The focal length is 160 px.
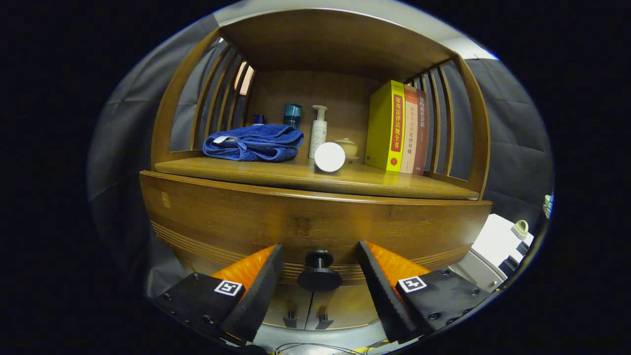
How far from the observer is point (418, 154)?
381 millimetres

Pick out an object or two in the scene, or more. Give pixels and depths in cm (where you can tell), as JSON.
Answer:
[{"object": "small beige lidded pot", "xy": [346, 146], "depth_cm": 47.2}, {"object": "small dark blue cap", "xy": [259, 119], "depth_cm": 48.1}, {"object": "teal cylindrical container", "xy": [292, 116], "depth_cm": 47.2}, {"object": "thick yellow book", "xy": [386, 127], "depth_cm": 39.1}, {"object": "brown wooden cabinet", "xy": [187, 94]}, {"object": "folded dark blue towel", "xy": [254, 142], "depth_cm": 26.3}]

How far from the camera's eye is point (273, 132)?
32.0 centimetres

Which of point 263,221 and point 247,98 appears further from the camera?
point 247,98

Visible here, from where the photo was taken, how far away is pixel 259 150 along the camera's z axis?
0.279 m

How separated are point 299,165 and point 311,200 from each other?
0.149 m

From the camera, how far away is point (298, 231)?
148mm

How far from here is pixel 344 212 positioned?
0.474 ft

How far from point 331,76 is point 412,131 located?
0.403 metres

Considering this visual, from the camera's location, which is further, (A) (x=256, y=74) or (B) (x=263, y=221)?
(A) (x=256, y=74)

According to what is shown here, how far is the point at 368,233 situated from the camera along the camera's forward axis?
15.2 cm

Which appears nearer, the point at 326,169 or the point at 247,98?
the point at 326,169

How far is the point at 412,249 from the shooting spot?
0.162 metres

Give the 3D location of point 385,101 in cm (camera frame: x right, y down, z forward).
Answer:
(18.8, -27.2, 37.9)

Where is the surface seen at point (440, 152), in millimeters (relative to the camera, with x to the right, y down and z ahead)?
(323, -98, 338)

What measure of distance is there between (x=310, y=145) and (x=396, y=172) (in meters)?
0.293

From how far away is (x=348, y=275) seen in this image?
0.158 m

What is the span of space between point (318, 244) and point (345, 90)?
60.7 cm
